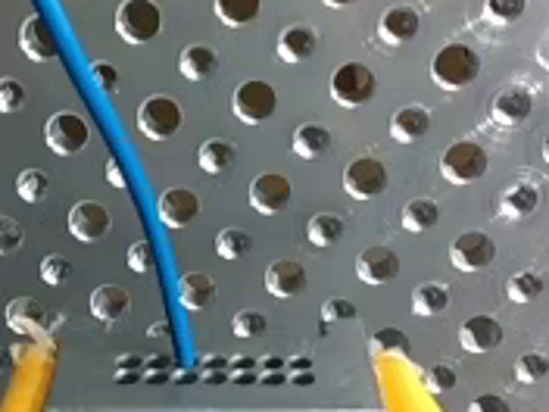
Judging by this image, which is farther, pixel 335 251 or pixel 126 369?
pixel 335 251

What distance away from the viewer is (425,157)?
0.645ft

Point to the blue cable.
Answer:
[138,173]

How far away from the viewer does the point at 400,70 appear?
19.1 centimetres

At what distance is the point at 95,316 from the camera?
209 mm

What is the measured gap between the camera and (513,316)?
0.686 feet

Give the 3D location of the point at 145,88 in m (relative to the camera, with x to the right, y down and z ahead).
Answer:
(-0.026, -0.024, 0.191)

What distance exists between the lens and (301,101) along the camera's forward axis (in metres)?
0.193

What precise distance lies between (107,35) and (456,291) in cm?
9.2

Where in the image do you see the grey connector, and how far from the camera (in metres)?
(216,376), 0.138 metres

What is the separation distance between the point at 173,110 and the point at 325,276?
0.049 meters

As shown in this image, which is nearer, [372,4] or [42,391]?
[42,391]

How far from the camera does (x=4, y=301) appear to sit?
0.208 metres

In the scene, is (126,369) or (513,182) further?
(513,182)

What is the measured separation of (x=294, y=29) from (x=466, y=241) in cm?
6.1

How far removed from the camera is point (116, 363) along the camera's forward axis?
0.463 feet

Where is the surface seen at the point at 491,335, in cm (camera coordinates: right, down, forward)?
(4.8, 2.9, 21.2)

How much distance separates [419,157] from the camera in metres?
0.197

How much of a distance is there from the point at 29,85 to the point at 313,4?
60 millimetres
